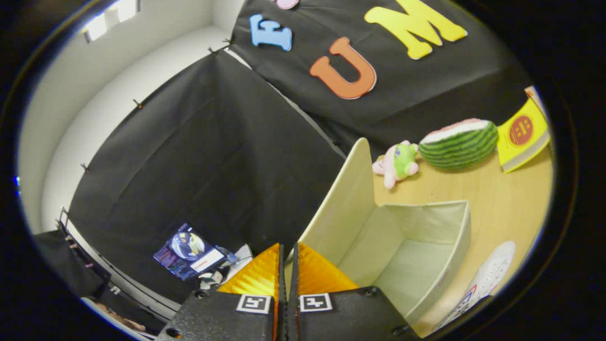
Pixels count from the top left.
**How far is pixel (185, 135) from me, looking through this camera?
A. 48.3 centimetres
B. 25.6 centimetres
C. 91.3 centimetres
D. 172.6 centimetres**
C

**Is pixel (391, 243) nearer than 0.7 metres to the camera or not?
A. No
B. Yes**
B

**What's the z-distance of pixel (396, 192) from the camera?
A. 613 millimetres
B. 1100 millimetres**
A

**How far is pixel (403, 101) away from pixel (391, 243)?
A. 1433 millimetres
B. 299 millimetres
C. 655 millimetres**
C

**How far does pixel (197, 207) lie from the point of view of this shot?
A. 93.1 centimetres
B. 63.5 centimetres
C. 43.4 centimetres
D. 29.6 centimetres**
A

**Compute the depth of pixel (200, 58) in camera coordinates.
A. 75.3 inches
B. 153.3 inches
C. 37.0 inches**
C

